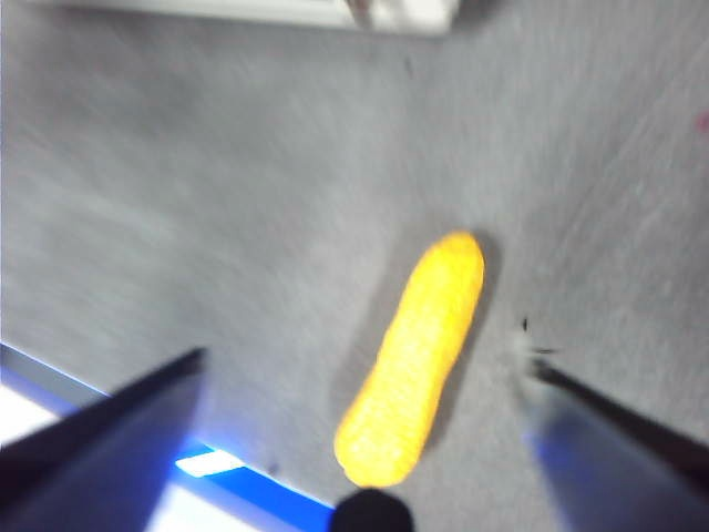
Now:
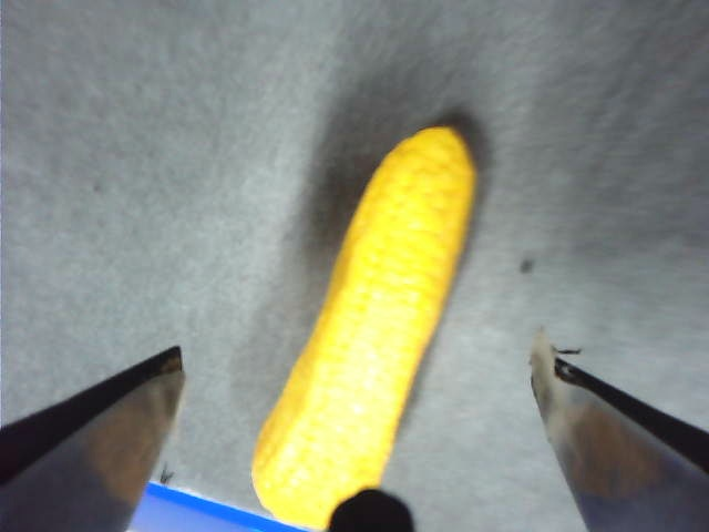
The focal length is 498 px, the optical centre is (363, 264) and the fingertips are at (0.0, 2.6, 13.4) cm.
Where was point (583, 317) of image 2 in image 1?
[564, 359]
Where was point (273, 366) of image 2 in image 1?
[355, 386]
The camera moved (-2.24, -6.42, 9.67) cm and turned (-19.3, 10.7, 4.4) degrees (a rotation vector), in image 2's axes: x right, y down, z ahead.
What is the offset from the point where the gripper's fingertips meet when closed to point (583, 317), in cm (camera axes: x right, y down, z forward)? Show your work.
Match in image 1: (564, 359)
Lens distortion: small
Corrected for the turn = (564, 359) rotated by (19.3, -10.7, -4.4) degrees = (461, 177)
Parallax in y = 177 - 317 = -140 px
Pixels from centre = 177 - 264 = -87 px
Depth = (focal length * move down - pixels from centre * move ahead) / parallax = (498 * (-6.42) - (-87) * 9.67) / (-140) = (-3197.16 - (-841.29)) / (-140) = -2355.87 / (-140) = 16.8 cm
Right of the camera = (x - centre x) * depth / focal length = (583 - 363) * 16.8 / 498 = 7.4 cm
Down from the camera = (y - centre y) * depth / focal length = (317 - 264) * 16.8 / 498 = 1.8 cm
From the fingertips = (right, down, depth) - fingertips = (7.4, 1.8, 16.8) - (0.0, 2.6, 13.4) = (7.4, -0.8, 3.4) cm
If I closed now, would that point be between the fingertips? no
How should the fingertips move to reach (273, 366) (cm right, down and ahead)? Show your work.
Match in image 1: (355, 386)
Lens distortion: small
Corrected for the turn = (355, 386) rotated by (19.3, -10.7, -4.4) degrees = (264, 220)
Parallax in y = 220 - 366 = -146 px
Pixels from centre = 220 - 264 = -44 px
Depth = (focal length * move down - pixels from centre * move ahead) / parallax = (498 * (-6.42) - (-44) * 9.67) / (-146) = (-3197.16 - (-425.48)) / (-146) = -2771.68 / (-146) = 19.0 cm
Right of the camera = (x - centre x) * depth / focal length = (273 - 363) * 19.0 / 498 = -3.4 cm
Down from the camera = (y - centre y) * depth / focal length = (366 - 264) * 19.0 / 498 = 3.9 cm
From the fingertips = (right, down, depth) - fingertips = (-3.4, 3.9, 19.0) - (0.0, 2.6, 13.4) = (-3.4, 1.3, 5.6) cm
If I closed now, would that point be between the fingertips? no
